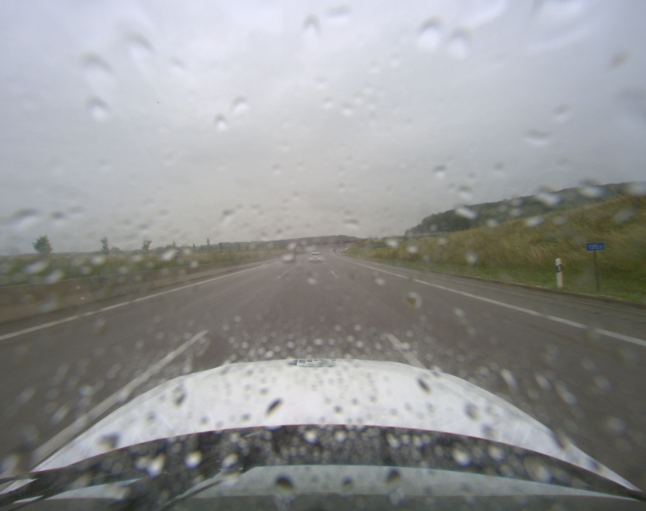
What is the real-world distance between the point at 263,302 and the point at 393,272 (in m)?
12.9

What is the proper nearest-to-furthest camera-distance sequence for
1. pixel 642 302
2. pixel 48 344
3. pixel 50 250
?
pixel 48 344 < pixel 642 302 < pixel 50 250

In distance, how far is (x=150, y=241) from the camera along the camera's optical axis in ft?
174

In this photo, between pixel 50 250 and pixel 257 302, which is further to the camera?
pixel 50 250

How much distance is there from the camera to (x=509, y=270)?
1734cm

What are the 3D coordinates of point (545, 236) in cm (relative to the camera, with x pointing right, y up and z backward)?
(1280, 111, -1720)

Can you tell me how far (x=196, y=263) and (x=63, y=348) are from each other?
14195 millimetres

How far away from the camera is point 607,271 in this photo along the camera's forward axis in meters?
12.1

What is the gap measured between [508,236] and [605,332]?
18411 mm

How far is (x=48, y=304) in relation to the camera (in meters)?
7.22

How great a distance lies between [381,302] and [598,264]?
10493 millimetres

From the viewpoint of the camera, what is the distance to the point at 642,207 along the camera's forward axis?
14.1 meters

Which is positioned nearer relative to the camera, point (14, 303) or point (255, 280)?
point (14, 303)

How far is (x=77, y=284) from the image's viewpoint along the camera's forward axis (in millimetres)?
8290

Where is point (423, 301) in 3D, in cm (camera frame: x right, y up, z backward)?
(294, -134, -864)

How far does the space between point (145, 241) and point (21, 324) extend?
176ft

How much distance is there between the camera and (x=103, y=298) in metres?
9.05

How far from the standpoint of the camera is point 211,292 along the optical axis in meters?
10.8

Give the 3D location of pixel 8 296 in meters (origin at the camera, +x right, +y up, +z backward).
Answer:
(-7.35, -0.95, -6.34)

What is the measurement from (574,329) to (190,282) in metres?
15.0

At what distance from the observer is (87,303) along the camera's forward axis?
27.5 feet

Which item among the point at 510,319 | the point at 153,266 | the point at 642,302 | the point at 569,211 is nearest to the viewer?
the point at 510,319

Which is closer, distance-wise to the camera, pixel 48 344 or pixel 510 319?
pixel 48 344
